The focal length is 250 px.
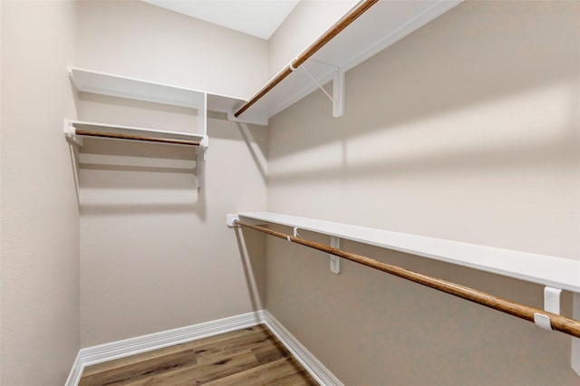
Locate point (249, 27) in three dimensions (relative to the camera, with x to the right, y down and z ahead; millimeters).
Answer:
(-330, -1355, 2086)

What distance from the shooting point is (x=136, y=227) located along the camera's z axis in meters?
1.83

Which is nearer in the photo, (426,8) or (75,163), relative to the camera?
(426,8)

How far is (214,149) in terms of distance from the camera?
6.82 ft

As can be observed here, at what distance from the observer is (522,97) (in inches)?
28.9

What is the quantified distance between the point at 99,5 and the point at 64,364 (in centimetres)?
217

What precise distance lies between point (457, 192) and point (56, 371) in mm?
1947

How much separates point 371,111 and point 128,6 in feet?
6.04

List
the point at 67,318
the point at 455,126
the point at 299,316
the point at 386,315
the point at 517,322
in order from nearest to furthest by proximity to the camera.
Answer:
1. the point at 517,322
2. the point at 455,126
3. the point at 386,315
4. the point at 67,318
5. the point at 299,316

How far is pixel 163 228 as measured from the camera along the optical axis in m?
1.91

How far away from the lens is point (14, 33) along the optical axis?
857 millimetres

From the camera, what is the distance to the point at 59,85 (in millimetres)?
1276

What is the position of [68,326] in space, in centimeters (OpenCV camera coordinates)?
(-124, 75, 142)

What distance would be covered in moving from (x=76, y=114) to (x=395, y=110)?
1.86 m

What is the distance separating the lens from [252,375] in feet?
5.26

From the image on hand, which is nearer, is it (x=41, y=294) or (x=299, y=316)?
(x=41, y=294)

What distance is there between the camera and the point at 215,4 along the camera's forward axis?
1.82 m

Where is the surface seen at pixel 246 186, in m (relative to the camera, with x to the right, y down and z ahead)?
(-0.38, -0.06, 2.21)

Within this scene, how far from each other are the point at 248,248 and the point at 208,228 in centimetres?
40

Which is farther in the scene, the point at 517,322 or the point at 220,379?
the point at 220,379

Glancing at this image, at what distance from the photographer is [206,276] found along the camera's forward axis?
2.07 meters

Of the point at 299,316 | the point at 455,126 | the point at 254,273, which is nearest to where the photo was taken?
the point at 455,126

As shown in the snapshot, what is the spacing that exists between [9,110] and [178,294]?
5.09 ft
